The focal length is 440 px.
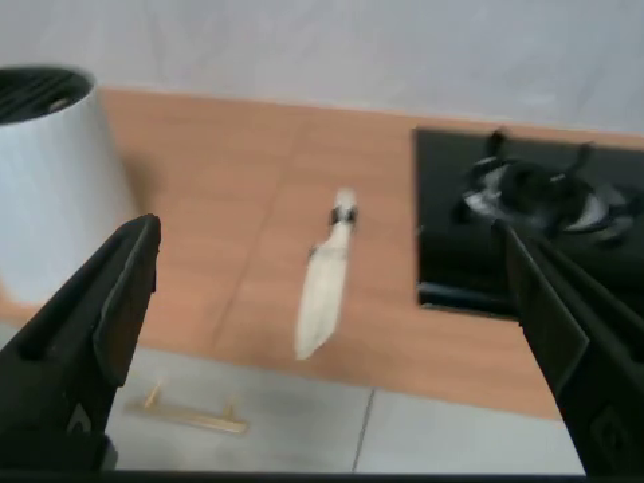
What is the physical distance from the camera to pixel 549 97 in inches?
31.86

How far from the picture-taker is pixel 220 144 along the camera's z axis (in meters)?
0.664

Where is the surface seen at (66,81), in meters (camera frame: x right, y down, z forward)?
(-0.236, -0.148, 0.389)

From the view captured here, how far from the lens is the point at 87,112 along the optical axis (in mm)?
367

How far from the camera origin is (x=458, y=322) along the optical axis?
44.1 cm

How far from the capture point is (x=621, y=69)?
76.2 cm

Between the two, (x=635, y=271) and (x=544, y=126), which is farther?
(x=544, y=126)

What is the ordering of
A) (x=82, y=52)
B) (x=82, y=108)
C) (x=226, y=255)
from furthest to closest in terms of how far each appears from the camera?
1. (x=82, y=52)
2. (x=226, y=255)
3. (x=82, y=108)

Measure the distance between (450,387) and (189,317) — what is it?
25.1 cm

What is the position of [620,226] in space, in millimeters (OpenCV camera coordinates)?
(375, -19, 571)

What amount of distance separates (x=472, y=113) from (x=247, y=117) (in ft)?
1.392

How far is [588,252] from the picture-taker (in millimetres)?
535

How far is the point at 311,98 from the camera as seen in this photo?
31.63 inches

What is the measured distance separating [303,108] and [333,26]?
0.155 meters

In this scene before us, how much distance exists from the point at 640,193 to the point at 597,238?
13.7 cm

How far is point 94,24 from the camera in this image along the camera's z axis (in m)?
0.839

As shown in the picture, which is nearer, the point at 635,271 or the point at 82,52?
the point at 635,271

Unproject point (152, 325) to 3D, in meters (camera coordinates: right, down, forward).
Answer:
(-0.164, 0.081, 0.413)

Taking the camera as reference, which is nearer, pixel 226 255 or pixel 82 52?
pixel 226 255

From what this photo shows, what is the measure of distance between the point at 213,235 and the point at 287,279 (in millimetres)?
113

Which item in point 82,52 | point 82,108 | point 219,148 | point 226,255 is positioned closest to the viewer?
point 82,108

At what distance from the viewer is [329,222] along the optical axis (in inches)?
21.33

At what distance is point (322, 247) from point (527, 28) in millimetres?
548
